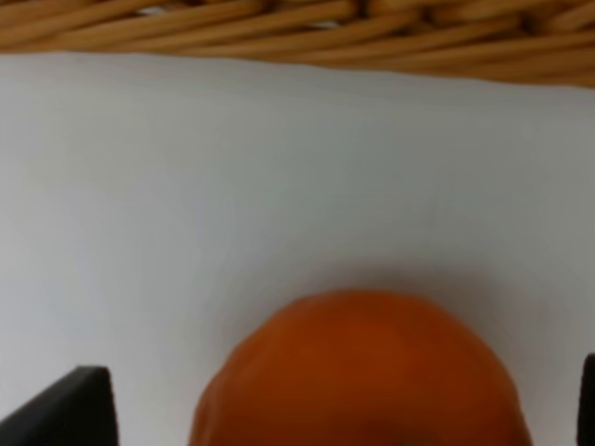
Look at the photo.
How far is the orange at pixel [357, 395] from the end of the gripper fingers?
0.003 meters.
